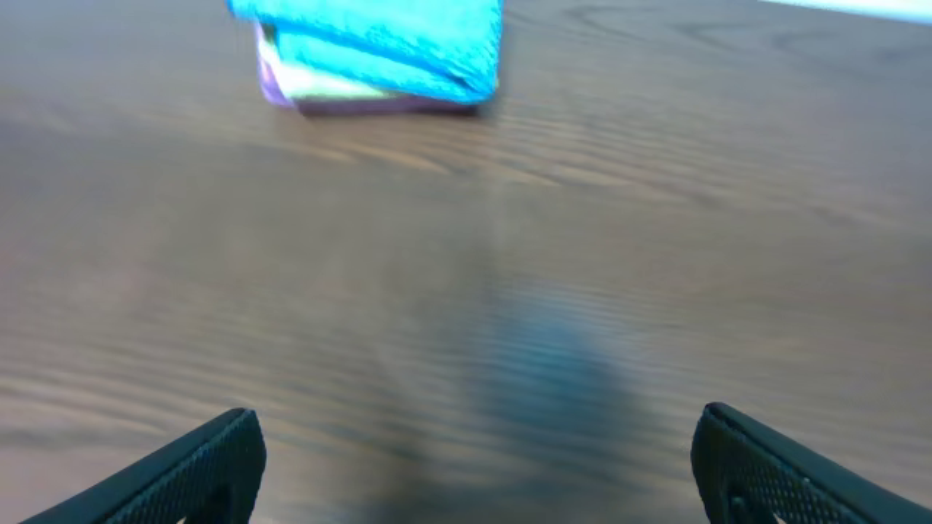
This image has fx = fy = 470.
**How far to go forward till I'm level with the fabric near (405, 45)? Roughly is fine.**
Around 0.24 metres

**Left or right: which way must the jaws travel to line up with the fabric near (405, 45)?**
Left

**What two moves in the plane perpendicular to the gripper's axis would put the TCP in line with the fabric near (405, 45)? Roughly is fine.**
Left 0.04 metres, up 0.06 metres

